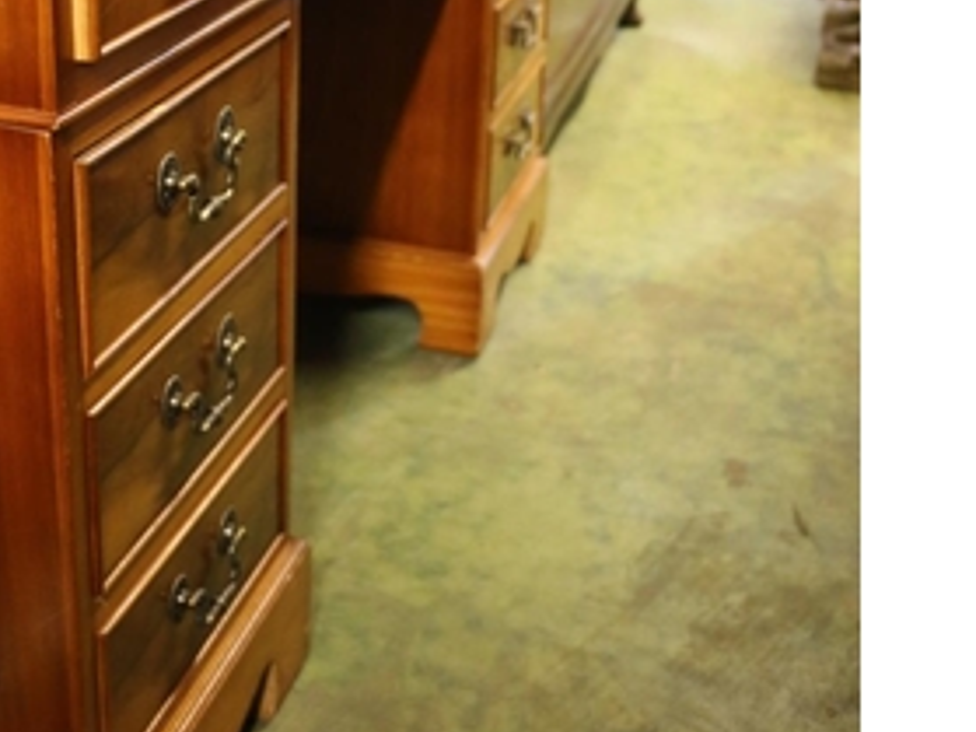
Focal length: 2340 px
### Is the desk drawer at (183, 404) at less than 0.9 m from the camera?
no

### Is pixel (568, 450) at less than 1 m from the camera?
no

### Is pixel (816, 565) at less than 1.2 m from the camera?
no

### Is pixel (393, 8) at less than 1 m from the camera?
no

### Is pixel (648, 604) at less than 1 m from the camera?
no

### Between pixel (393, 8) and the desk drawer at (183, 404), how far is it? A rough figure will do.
0.9 m

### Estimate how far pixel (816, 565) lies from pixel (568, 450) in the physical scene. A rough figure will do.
0.3 m

